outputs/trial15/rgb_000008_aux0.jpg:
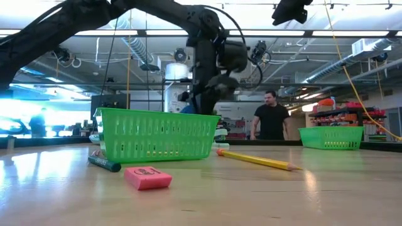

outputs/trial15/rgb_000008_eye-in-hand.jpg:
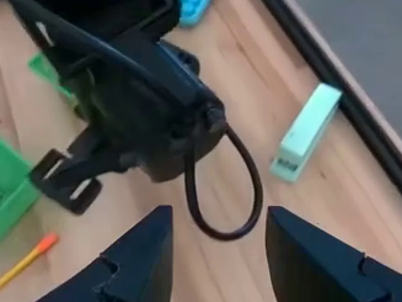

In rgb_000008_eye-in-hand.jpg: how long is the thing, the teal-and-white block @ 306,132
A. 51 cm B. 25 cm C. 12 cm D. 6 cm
C
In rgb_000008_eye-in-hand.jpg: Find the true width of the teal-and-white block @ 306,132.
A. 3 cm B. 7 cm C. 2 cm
A
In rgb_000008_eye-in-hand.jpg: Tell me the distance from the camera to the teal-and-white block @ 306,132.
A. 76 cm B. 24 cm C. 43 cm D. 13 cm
C
